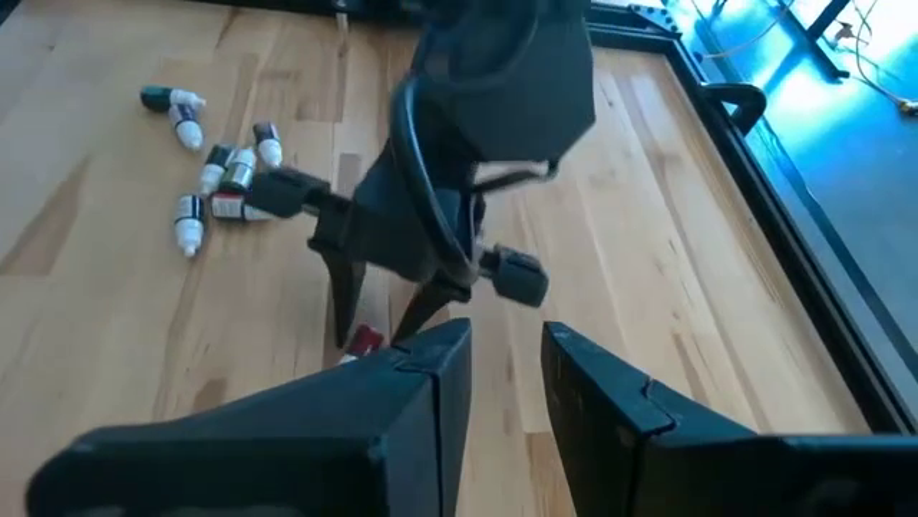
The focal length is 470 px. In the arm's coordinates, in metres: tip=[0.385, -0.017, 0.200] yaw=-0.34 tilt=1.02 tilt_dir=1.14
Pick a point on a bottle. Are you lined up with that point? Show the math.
Bottle: pixel (190, 213)
Going straight down, the gripper lands at: (439, 502)
Gap right in the image ≈ -0.189 m
Gap up in the image ≈ 0.177 m
Image right, in the arm's axes = (cos(yaw), sin(yaw)) = (cos(-0.34), sin(-0.34)) = (0.943, -0.333)
Image up, in the arm's axes = (-sin(yaw), cos(yaw)) = (0.333, 0.943)
Move = gap right × image right + gap up × image up = -0.189 × (0.943, -0.333) + 0.177 × (0.333, 0.943) = (-0.119, 0.230) m
Goal = tip + move = (0.385, -0.017) + (-0.119, 0.230) = (0.266, 0.213) m
Distance to move = √((-0.119)² + 0.230²) = 0.259 m
Lined up (within 0.02 m)? 0.259 ≥ 0.02, so no
